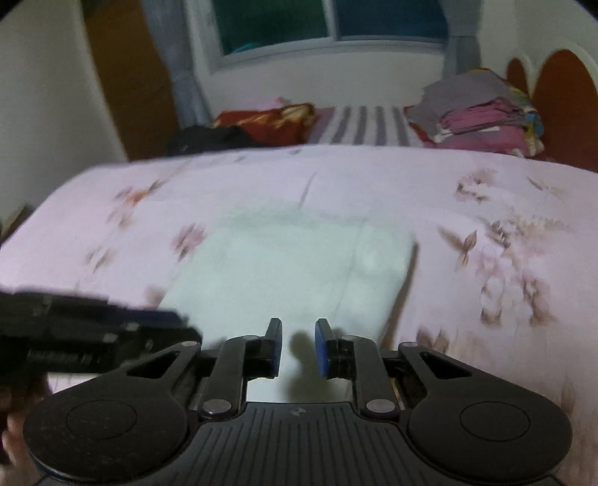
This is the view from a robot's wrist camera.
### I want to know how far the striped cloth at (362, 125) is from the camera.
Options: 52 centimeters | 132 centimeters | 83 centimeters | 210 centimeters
132 centimeters

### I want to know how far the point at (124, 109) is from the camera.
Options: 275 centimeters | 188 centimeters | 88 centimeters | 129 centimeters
188 centimeters

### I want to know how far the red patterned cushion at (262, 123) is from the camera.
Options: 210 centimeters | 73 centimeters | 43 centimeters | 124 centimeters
124 centimeters

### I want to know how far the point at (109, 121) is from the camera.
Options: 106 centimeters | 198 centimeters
198 centimeters

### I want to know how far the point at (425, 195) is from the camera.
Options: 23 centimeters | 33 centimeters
33 centimeters

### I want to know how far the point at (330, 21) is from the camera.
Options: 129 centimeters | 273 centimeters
129 centimeters

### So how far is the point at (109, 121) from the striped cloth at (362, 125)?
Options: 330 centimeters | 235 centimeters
235 centimeters

